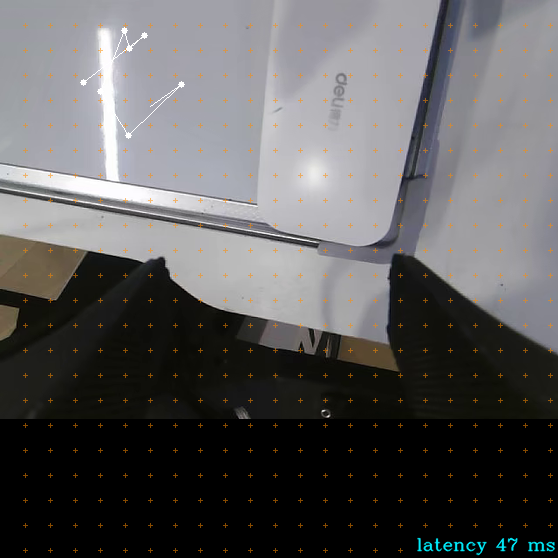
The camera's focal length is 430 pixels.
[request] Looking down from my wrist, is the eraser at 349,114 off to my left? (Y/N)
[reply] N
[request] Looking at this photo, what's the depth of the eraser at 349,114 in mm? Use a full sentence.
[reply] In camera coordinates, the eraser at 349,114 has a depth of 172 mm.
